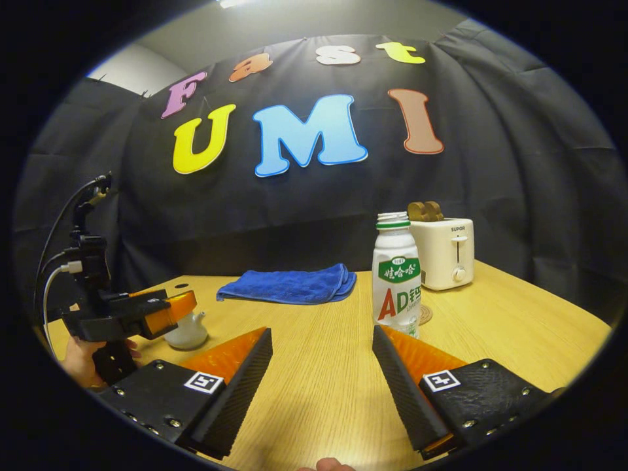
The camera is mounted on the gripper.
**What's the depth to the surface at (178,147)? Roughly is fine. Tell me briefly.**
Close to 664 mm.

**How far away from the viewer does the surface at (410,244) sit? Roughly is fine. Tell me briefly.**
Around 198 mm.

**is the camera less than 300 mm away from the surface at (368,256)**
no

**How far does the camera sit from the surface at (318,195)? Roughly is fine. Tell me briefly.**
601 mm or so.

**Quick one: depth of the surface at (290,199)? Roughly is fine. Tell me briefly.**
Roughly 615 mm from the viewpoint.

**What distance separates the surface at (220,125) from the surface at (318,195)? Roughly is fine. Tell me briefly.**
About 497 mm apart.

**How far away does the surface at (220,125) sit from the point where this was shot? Roughly is fine. Tell me briefly.**
Looks like 626 mm.

**depth of the surface at (235,167)
Roughly is fine. Tell me briefly.**
631 mm, roughly.

